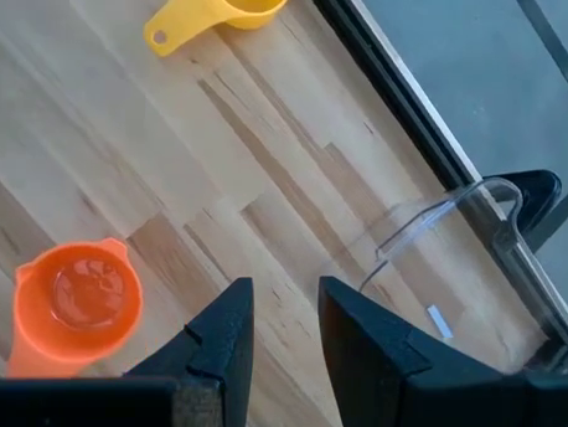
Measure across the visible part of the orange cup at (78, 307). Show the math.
True size ≈ 8.5 cm
Edges: (14, 307), (140, 307)
Apparent size = 140 − 14 = 126 px
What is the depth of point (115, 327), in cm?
32.7
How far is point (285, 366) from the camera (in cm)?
37.7
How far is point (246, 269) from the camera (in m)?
0.369
